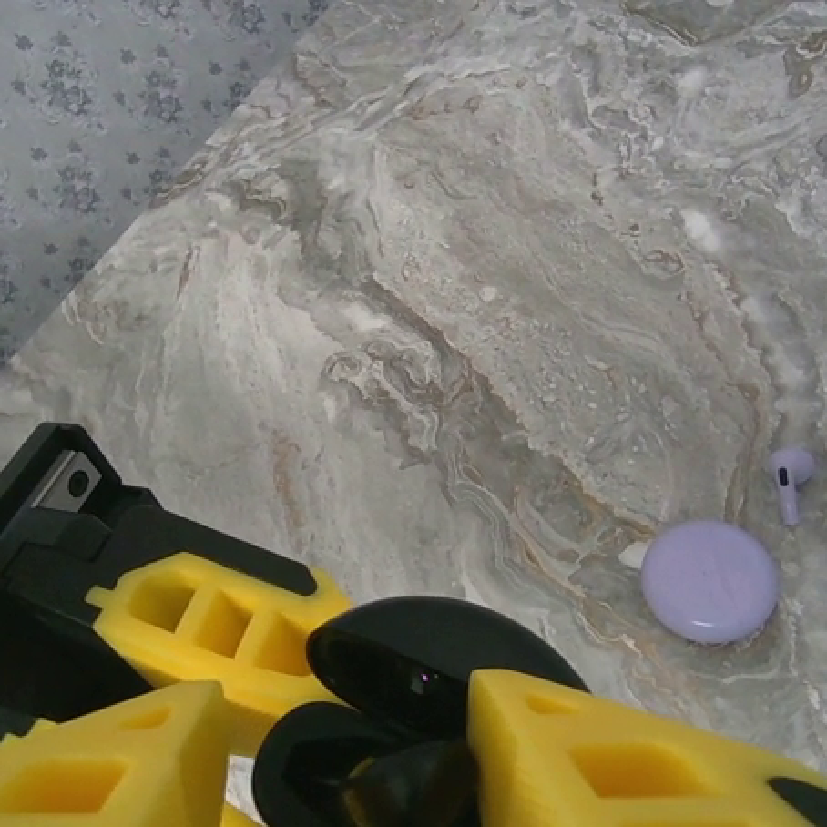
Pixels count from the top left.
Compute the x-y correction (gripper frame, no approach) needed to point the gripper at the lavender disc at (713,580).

It's 14.5 centimetres right and 9.9 centimetres down in the gripper's frame.

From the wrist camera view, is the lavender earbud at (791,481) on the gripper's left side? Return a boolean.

false

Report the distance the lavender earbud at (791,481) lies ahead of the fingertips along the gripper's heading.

Approximately 18.1 centimetres.

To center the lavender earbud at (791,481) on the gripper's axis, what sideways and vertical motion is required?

Shift 18.2 centimetres right and 6.9 centimetres down.

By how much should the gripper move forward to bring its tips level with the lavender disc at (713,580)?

15.6 centimetres in the pointing direction.

